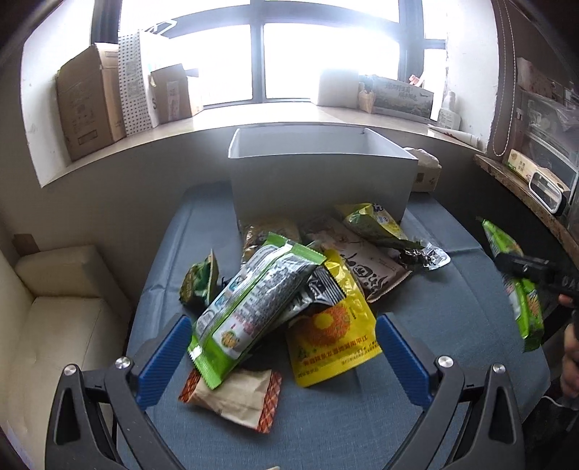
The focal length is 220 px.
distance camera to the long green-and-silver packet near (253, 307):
180 millimetres
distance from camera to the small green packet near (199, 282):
219 millimetres
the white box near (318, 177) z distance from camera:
291 millimetres
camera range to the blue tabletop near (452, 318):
213 millimetres
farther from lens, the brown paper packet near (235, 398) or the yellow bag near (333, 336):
the yellow bag
